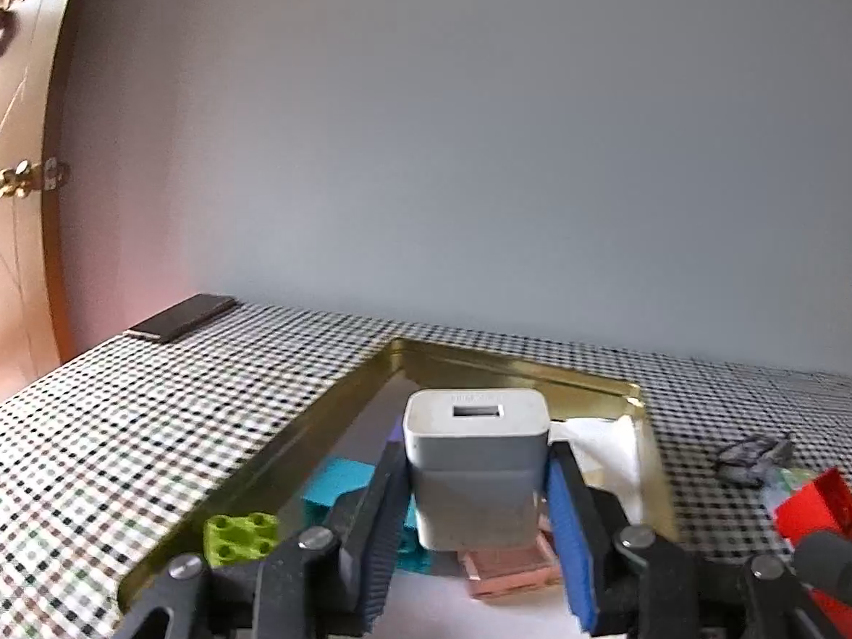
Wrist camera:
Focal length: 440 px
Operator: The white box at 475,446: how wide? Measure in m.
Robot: 0.034 meters or so.
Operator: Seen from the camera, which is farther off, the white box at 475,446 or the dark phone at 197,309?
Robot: The dark phone is more distant.
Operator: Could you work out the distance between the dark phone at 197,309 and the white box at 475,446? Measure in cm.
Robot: They're about 51.9 centimeters apart.
